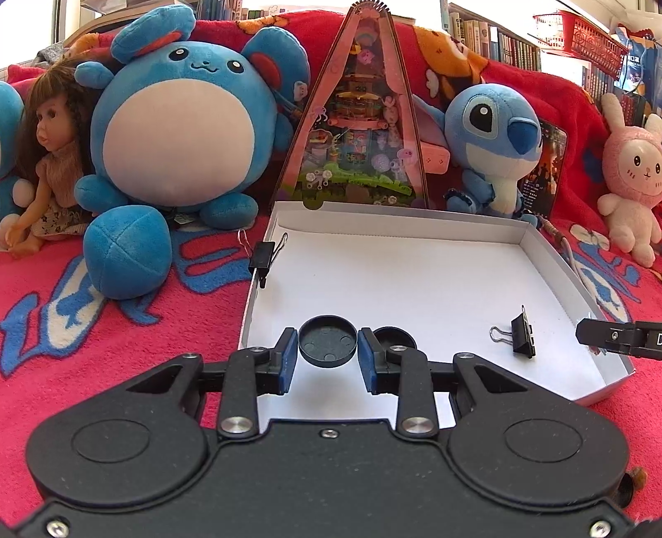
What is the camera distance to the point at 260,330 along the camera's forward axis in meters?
0.207

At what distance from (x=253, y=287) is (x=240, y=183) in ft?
0.458

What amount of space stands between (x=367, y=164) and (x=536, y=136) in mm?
215

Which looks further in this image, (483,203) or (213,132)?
(483,203)

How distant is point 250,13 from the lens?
0.306 m

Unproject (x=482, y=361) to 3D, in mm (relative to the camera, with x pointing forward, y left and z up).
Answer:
(89, -51, -33)

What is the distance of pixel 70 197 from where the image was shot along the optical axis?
0.272m

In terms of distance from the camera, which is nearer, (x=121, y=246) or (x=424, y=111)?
(x=121, y=246)

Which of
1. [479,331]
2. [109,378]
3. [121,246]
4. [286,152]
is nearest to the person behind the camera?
[109,378]

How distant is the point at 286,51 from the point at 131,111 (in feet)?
0.541

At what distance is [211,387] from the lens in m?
0.092

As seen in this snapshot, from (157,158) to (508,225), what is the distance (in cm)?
38.2

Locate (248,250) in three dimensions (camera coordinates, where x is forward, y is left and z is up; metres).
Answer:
(0.289, 0.077, 0.010)

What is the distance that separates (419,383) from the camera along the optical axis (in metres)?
0.079

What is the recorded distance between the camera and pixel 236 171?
0.933ft

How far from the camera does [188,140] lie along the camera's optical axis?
0.777 feet

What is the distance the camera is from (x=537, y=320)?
238 millimetres

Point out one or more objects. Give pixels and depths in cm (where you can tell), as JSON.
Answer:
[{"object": "black binder clip", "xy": [522, 337], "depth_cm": 20.4}, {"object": "shallow white cardboard tray", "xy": [414, 224], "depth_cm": 31.9}, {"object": "round black cap", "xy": [328, 346], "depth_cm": 16.0}, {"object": "doll", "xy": [46, 157]}, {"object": "triangular pink toy box", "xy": [364, 124], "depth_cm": 30.7}]
